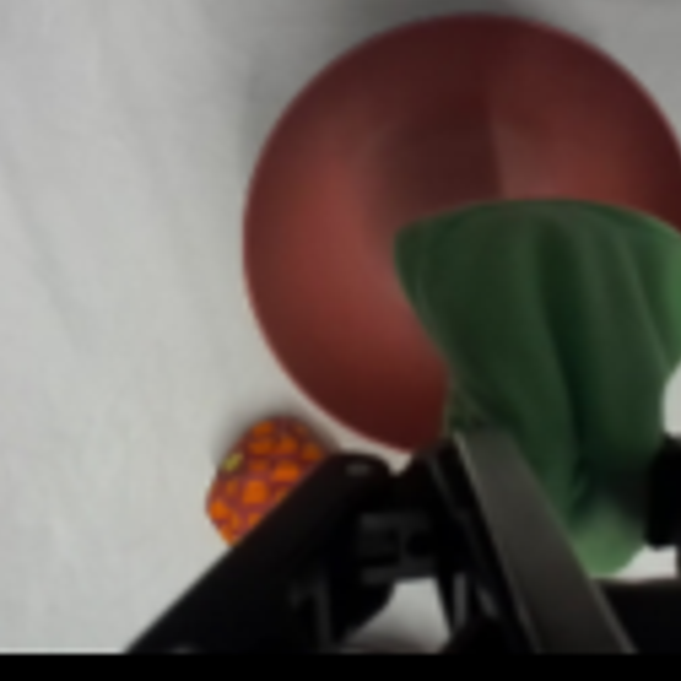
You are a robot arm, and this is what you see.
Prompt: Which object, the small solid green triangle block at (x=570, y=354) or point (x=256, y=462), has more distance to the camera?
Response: Point (x=256, y=462).

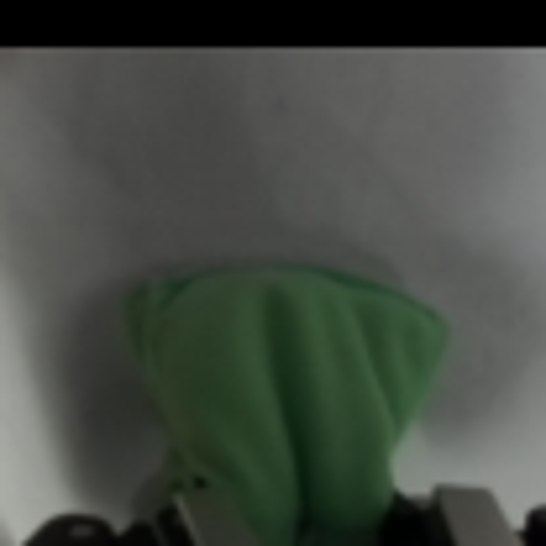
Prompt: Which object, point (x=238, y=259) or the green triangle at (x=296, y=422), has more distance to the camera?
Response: Point (x=238, y=259).

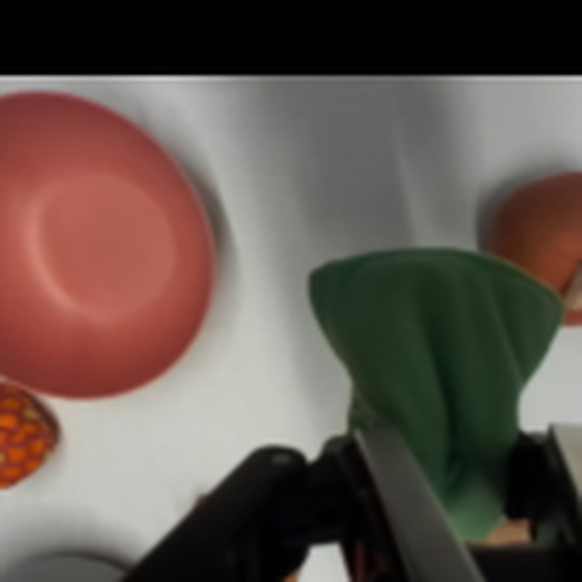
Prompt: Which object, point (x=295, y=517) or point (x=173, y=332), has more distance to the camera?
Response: Point (x=173, y=332).

